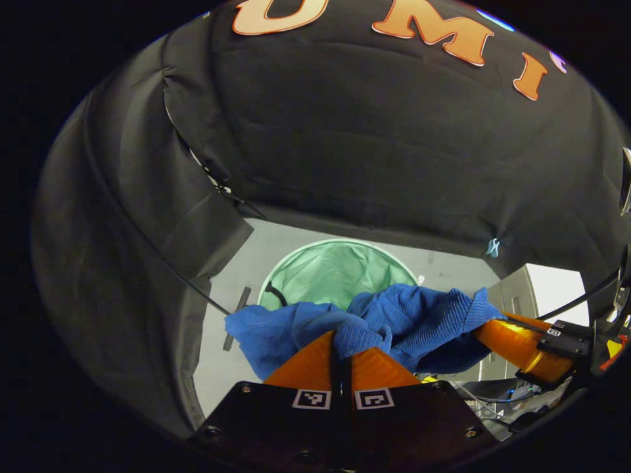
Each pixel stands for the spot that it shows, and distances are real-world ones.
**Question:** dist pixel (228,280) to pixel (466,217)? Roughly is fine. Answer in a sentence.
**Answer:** As the crow flies, pixel (228,280) to pixel (466,217) is 115 centimeters.

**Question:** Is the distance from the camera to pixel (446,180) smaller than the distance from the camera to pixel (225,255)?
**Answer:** Yes.

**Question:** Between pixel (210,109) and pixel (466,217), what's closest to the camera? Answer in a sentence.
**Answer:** Checking pixel (210,109) against pixel (466,217), the one with less depth is pixel (210,109).

